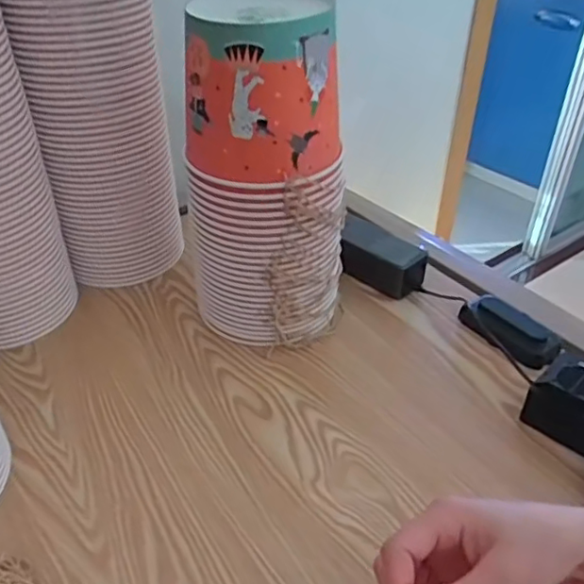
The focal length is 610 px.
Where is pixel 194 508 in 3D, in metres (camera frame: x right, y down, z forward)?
(-0.084, 0.187, 0.512)

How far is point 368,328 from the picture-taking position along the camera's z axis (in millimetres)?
700

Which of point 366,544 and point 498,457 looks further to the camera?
point 498,457

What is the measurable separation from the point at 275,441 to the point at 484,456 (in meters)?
0.189

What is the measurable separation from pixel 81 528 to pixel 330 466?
22.3cm

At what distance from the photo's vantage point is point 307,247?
60.3 cm

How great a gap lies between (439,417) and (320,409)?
11.3 centimetres

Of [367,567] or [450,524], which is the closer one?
[450,524]

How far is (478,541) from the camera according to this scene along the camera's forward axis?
0.335m

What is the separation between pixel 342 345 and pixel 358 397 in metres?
0.078

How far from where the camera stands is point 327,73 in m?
0.538

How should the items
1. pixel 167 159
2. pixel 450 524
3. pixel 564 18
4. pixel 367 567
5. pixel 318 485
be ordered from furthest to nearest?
pixel 564 18 → pixel 167 159 → pixel 318 485 → pixel 367 567 → pixel 450 524

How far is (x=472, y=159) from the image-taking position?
102.38 inches

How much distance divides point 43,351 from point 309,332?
0.981 ft

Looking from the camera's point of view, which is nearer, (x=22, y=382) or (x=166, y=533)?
(x=166, y=533)

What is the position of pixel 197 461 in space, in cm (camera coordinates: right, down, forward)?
(-8.7, 15.7, 55.2)

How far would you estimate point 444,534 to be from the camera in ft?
1.104

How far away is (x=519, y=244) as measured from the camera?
7.180ft

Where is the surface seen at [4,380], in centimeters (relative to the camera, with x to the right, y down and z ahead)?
(-30.5, 9.4, 62.4)

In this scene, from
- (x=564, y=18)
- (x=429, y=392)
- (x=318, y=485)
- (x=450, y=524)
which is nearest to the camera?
(x=450, y=524)

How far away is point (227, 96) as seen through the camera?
1.715 ft

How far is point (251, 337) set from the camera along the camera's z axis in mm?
671

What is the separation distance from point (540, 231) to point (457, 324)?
5.106ft
